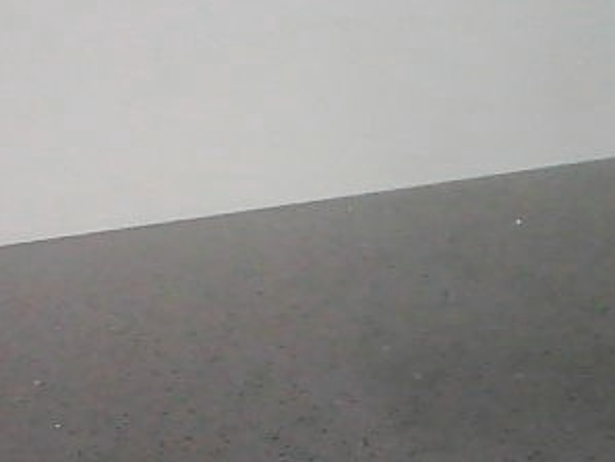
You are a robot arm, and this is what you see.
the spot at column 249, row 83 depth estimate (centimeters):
71.7
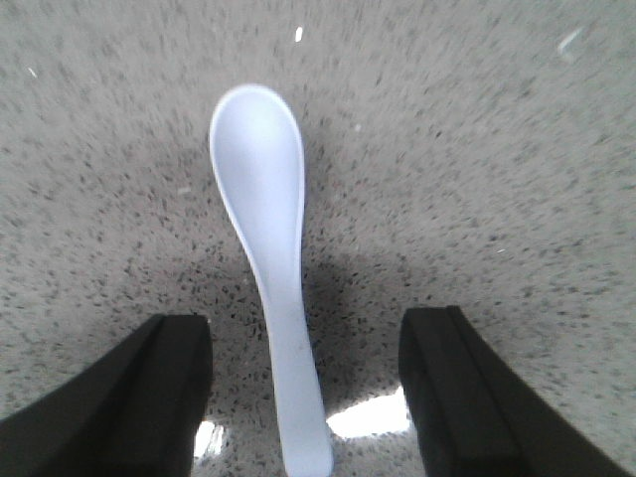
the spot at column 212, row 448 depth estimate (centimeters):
18.9
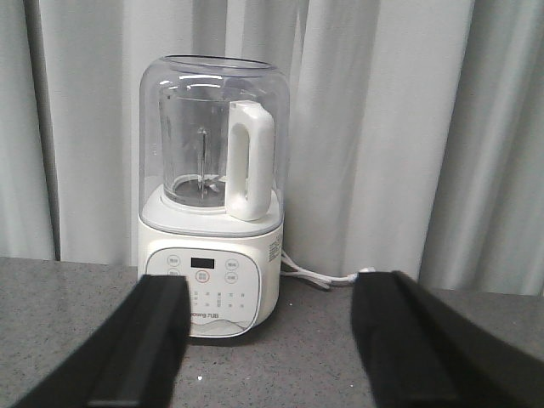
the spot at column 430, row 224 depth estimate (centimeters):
73.1
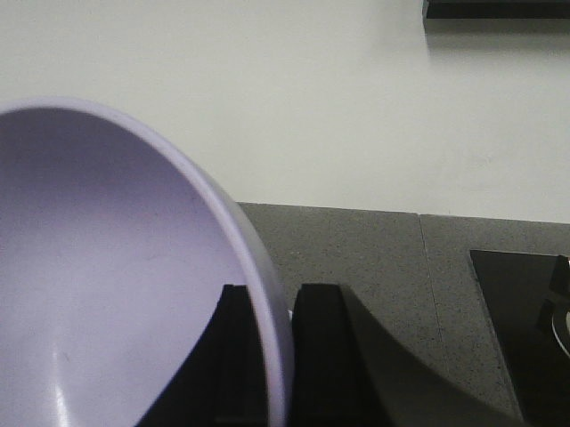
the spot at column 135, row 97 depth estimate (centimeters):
73.6
